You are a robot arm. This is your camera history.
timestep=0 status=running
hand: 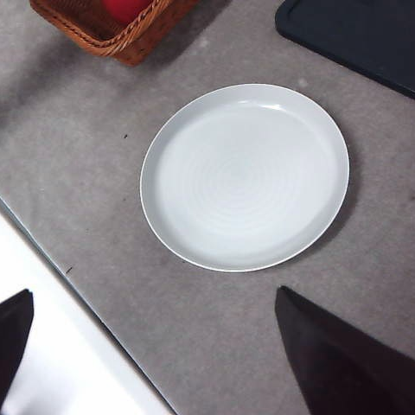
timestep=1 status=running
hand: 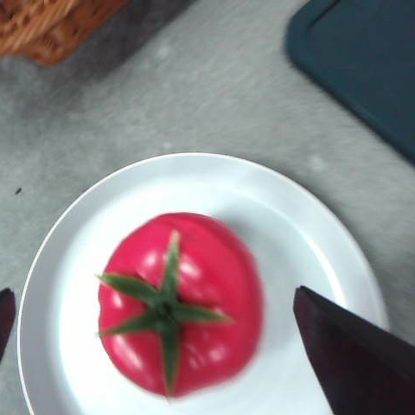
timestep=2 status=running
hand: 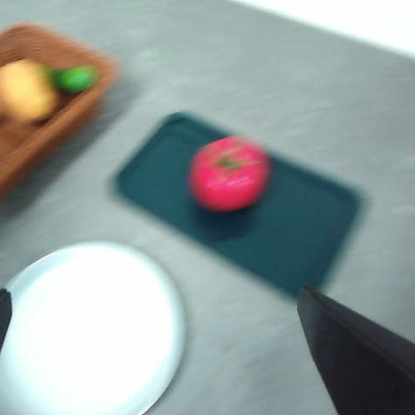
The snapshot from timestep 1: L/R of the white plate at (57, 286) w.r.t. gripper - left
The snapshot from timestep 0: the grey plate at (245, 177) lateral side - right
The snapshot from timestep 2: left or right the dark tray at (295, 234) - right
